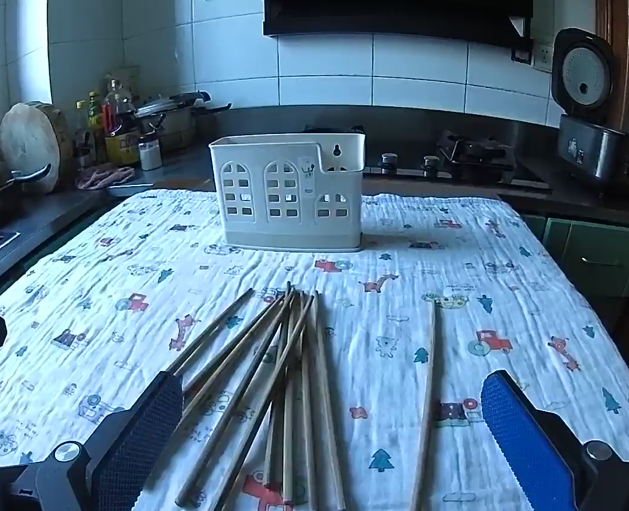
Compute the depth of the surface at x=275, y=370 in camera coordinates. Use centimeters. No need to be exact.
28 centimeters
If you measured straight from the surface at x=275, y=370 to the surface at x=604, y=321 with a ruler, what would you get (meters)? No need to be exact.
1.06 meters
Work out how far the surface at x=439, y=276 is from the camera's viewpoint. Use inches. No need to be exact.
16 inches
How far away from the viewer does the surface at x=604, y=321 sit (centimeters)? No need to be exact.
84 centimeters
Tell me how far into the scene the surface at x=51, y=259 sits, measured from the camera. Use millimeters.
486 millimeters
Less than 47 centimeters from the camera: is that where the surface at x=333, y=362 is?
yes
